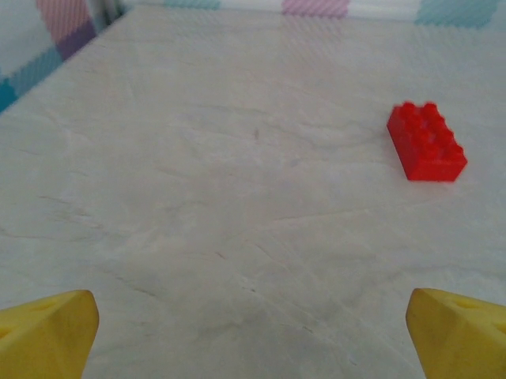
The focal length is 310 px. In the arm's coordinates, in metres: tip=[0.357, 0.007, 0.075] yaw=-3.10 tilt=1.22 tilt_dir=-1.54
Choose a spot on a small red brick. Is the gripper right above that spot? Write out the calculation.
Small red brick: pixel (426, 142)
Where the gripper would land: (248, 364)
Offset right in the picture ≈ 0.118 m
Offset up in the picture ≈ 0.124 m
Picture right, in the arm's axes = (cos(yaw), sin(yaw)) = (cos(-3.10), sin(-3.10)) = (-0.999, -0.042)
Picture up, in the arm's axes = (-sin(yaw), cos(yaw)) = (0.042, -0.999)
Move = offset right × picture right + offset up × picture up = 0.118 × (-0.999, -0.042) + 0.124 × (0.042, -0.999) = (-0.113, -0.129) m
Goal = tip + move = (0.357, 0.007) + (-0.113, -0.129) = (0.244, -0.122) m
Length of the move = √((-0.113)² + (-0.129)²) = 0.171 m
Lined up (within 0.02 m)? 0.171 ≥ 0.02, so no
